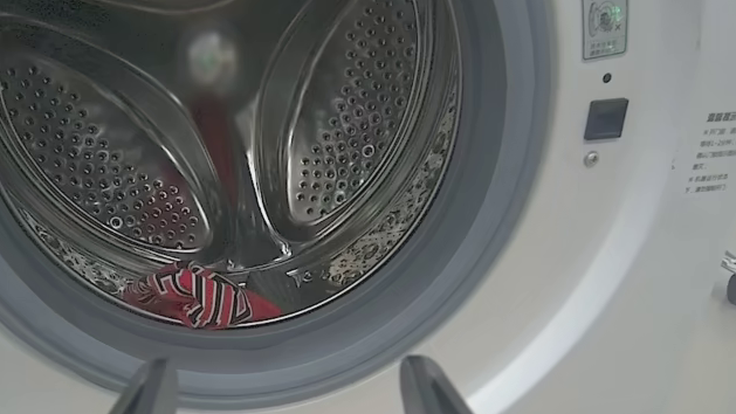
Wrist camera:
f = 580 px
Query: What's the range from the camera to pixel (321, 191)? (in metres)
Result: 0.322 m
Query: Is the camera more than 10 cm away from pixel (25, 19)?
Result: yes
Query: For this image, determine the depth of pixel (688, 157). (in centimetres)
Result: 32.9 cm
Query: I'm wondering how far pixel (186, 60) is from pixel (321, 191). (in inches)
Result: 3.9 in
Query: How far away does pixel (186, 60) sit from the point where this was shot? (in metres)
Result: 0.281 m
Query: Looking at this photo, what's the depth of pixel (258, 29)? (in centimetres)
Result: 28.4 cm
